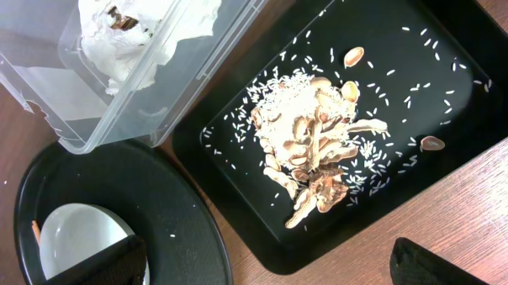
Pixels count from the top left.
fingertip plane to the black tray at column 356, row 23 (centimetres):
20.2
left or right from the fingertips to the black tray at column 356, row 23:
right
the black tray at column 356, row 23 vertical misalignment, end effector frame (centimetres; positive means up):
7.4
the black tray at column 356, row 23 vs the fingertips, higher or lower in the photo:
higher
